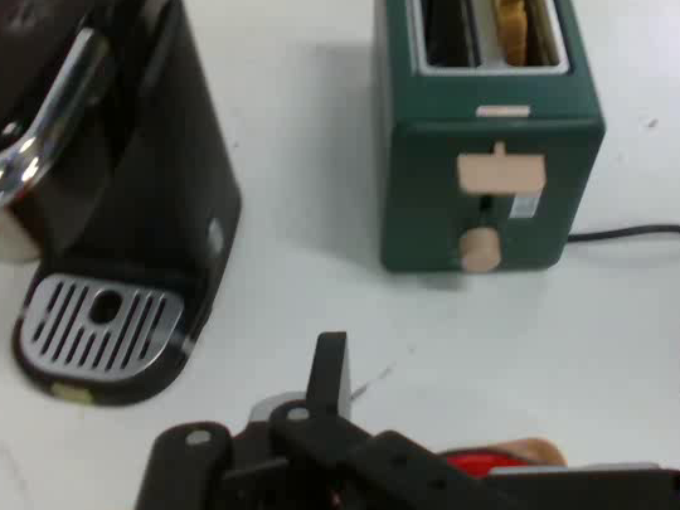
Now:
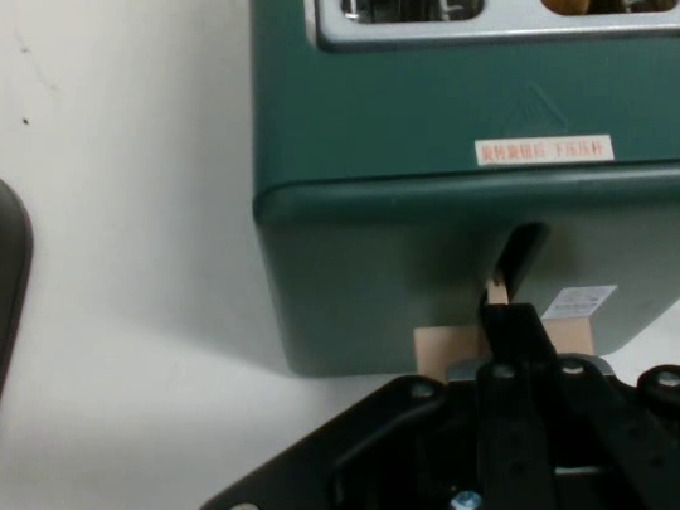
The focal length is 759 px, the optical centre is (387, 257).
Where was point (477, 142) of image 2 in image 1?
[479, 106]
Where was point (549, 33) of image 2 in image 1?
[507, 72]
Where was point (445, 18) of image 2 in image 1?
[467, 71]
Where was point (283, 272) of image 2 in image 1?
[398, 165]
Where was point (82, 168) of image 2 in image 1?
[269, 170]
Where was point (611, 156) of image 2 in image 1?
[529, 114]
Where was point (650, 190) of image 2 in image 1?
[545, 127]
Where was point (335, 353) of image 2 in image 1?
[410, 242]
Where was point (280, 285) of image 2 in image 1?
[395, 176]
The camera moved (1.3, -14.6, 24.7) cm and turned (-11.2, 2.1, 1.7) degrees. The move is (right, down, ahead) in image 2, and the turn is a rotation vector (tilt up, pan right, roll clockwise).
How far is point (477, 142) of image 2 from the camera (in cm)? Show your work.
Same point in image 1: (479, 106)
Lens distortion: small
Corrected for the turn = (479, 106) rotated by (11.2, -2.1, -1.7) degrees = (449, -58)
Disparity in y = -58 - 142 = -200 px
Pixels from centre = -58 - 257 = -315 px
Depth = (focal length * move down - pixels from centre * move ahead) / disparity = (759 * (-14.6) - (-315) * 24.7) / (-200) = (-11081.4 - (-7780.5)) / (-200) = -3300.9 / (-200) = 16.5 cm
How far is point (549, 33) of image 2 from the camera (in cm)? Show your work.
Same point in image 1: (507, 72)
Lens distortion: small
Corrected for the turn = (507, 72) rotated by (11.2, -2.1, -1.7) degrees = (478, -97)
Disparity in y = -97 - 33 = -130 px
Pixels from centre = -97 - 257 = -354 px
Depth = (focal length * move down - pixels from centre * move ahead) / disparity = (759 * (-14.6) - (-354) * 24.7) / (-130) = (-11081.4 - (-8743.8)) / (-130) = -2337.6 / (-130) = 18.0 cm
